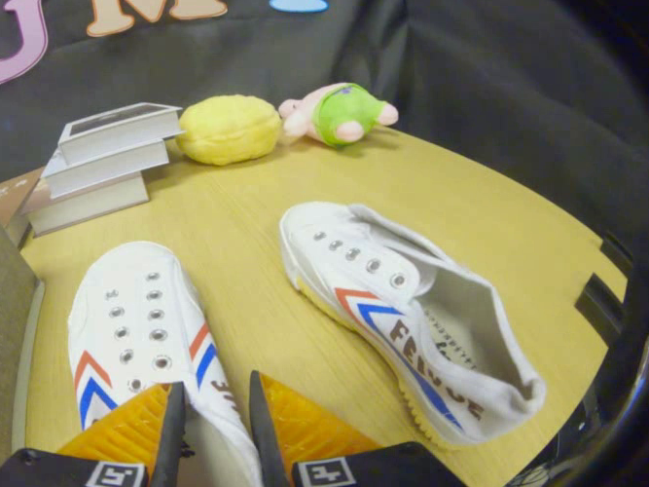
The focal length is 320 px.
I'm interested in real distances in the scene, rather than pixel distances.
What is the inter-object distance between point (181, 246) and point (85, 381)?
0.651ft

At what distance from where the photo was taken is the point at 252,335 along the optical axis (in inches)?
7.97

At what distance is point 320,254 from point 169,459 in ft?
0.495

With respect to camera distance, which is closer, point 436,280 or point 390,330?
point 390,330

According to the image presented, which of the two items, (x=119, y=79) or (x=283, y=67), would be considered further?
(x=283, y=67)

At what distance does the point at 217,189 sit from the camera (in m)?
0.394

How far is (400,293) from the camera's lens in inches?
6.14

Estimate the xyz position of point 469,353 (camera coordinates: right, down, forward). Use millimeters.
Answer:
(91, 69, 165)

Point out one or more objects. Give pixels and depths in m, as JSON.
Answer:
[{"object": "wooden table", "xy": [465, 208], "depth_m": 0.387}, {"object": "yellow soft toy", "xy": [230, 129], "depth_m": 0.422}, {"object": "white shoe", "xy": [149, 355], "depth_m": 0.126}]

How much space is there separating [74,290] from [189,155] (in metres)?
0.308

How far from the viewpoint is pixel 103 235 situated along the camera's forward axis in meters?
0.299

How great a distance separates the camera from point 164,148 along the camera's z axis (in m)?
0.365

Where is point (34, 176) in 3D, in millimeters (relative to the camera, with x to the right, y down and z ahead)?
(-492, -152, 378)

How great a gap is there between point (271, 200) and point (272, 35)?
70.7 cm

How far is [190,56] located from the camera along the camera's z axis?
0.661 m

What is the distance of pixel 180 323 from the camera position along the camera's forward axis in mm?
145

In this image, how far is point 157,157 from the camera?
36.3cm
